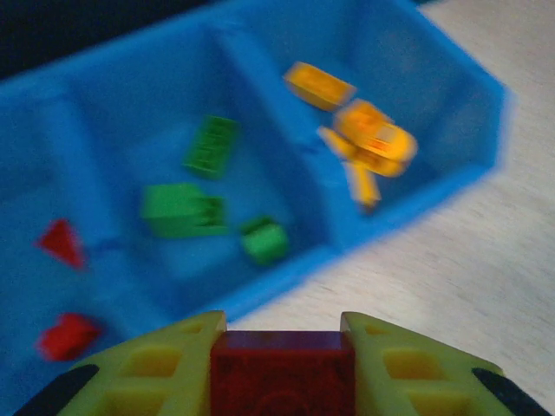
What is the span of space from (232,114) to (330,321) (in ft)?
0.774

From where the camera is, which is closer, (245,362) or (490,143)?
(245,362)

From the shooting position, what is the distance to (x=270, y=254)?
298mm

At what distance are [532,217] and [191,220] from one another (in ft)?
1.066

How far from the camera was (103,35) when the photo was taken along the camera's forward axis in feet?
1.031

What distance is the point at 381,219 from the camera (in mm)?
267

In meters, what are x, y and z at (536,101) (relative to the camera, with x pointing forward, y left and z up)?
(0.383, -0.297, 0.121)

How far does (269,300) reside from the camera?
26.5 centimetres

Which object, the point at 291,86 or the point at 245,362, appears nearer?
the point at 245,362

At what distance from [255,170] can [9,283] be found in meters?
0.252

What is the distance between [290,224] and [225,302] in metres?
0.108

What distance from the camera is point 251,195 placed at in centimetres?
33.9

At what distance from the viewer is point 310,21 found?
34.8cm

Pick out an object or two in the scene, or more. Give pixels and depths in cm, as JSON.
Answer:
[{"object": "small red plastic brick", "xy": [282, 381], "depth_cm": 7.3}, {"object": "long blue plastic bin", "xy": [416, 199], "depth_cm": 27.5}]

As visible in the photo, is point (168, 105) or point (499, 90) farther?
point (168, 105)

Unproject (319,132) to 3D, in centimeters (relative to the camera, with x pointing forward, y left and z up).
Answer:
(23.7, -3.0, 5.3)

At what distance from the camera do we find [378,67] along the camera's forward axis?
36.0cm

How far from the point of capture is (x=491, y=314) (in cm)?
29.0
